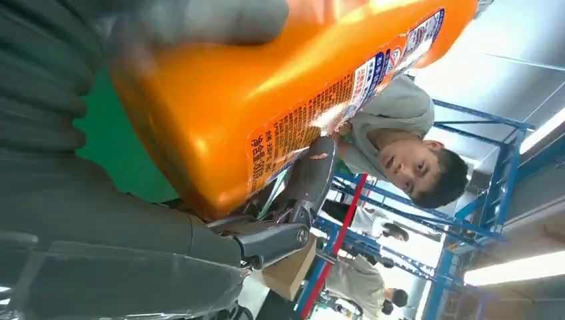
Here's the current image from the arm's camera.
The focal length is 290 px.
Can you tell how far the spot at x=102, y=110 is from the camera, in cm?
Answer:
27.1cm
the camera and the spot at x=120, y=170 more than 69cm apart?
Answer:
no
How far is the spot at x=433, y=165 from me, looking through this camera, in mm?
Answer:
701mm
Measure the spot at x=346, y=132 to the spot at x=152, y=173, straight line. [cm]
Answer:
70.3cm
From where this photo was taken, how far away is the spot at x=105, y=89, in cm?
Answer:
26.7cm
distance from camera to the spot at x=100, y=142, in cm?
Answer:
27.9cm
